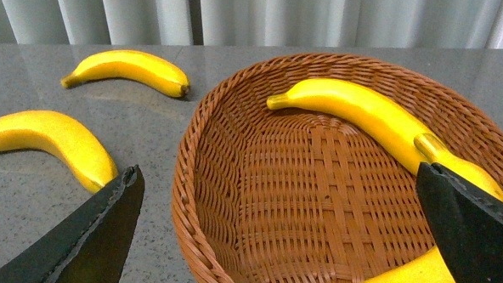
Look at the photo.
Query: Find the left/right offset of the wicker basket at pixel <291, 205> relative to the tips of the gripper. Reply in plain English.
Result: Just about 1.2 inches to the right.
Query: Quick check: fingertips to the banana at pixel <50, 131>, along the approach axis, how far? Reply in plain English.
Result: 7.5 inches or so.
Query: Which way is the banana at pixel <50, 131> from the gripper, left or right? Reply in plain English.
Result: Left for the banana at pixel <50, 131>.
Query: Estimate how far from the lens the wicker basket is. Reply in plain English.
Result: Its depth is about 10.8 inches.
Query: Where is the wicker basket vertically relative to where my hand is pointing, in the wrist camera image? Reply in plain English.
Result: You need 5.7 inches down.
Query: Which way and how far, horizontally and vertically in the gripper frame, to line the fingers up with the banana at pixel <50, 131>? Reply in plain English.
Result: The gripper should go 7.7 inches to the left and 4.8 inches down.
